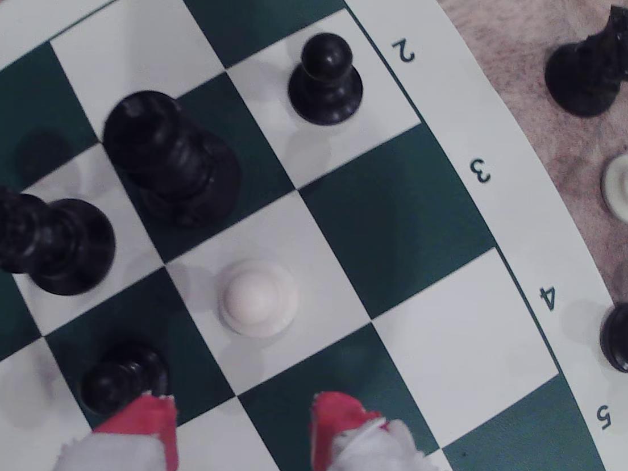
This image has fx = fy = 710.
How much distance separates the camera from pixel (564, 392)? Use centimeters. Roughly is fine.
about 17 centimeters
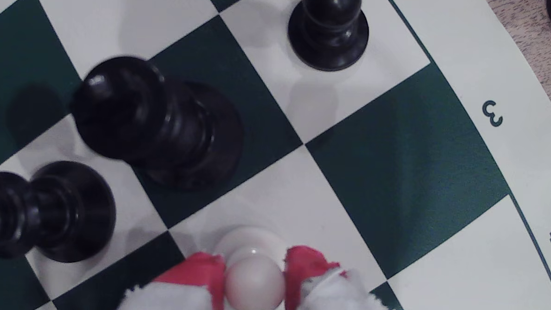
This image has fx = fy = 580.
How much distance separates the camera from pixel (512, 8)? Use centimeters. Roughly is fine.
about 13 centimeters
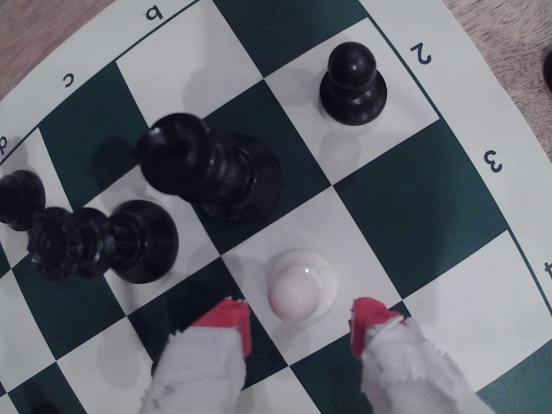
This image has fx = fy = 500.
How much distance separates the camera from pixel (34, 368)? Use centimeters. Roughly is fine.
about 15 centimeters
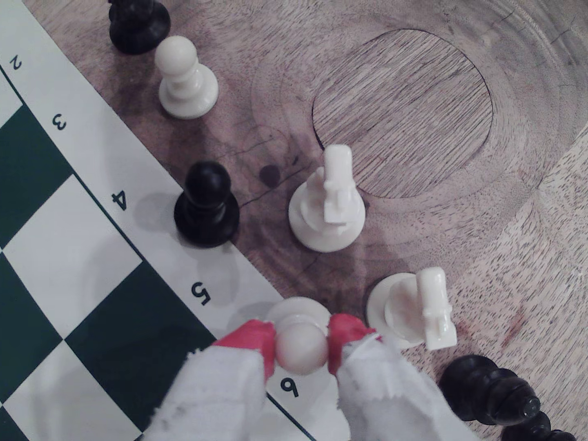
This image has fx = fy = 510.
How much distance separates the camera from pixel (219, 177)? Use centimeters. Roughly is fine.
about 12 centimeters
